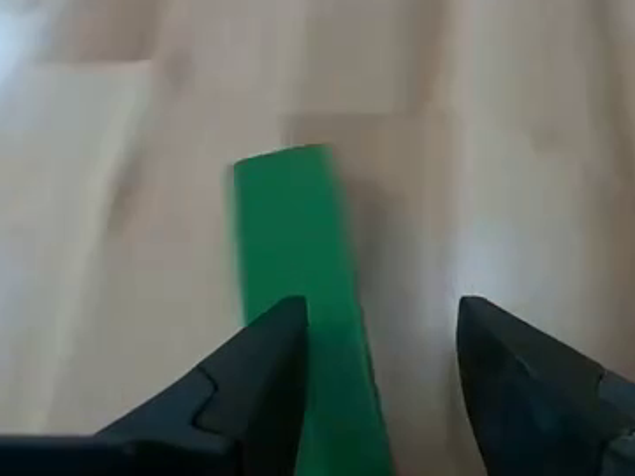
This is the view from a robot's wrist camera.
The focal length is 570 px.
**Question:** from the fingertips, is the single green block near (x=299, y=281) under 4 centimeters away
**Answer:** yes

